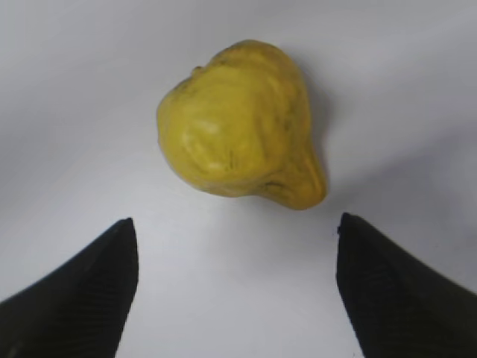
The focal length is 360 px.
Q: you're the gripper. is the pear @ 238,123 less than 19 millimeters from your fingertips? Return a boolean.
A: false
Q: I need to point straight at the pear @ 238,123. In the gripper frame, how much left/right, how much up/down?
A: right 1 millimeter, up 33 millimeters
